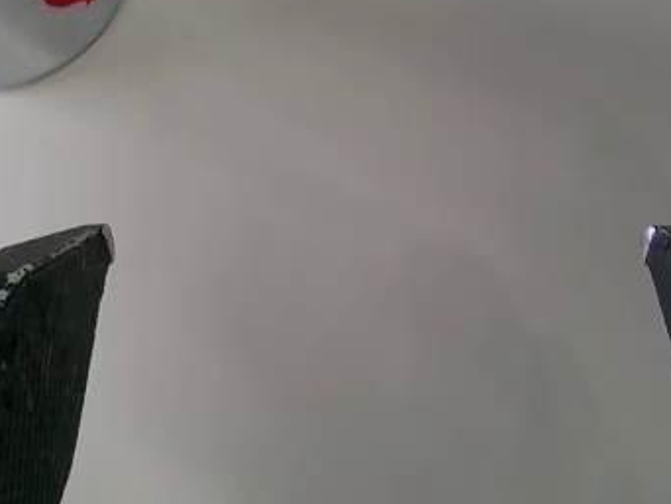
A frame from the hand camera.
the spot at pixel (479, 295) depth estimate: 12.3 cm
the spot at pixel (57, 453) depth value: 8.0 cm
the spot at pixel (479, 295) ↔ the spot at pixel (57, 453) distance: 6.8 cm
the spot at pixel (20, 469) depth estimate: 7.1 cm
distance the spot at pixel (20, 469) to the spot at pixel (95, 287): 3.0 cm
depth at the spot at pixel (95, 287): 9.6 cm
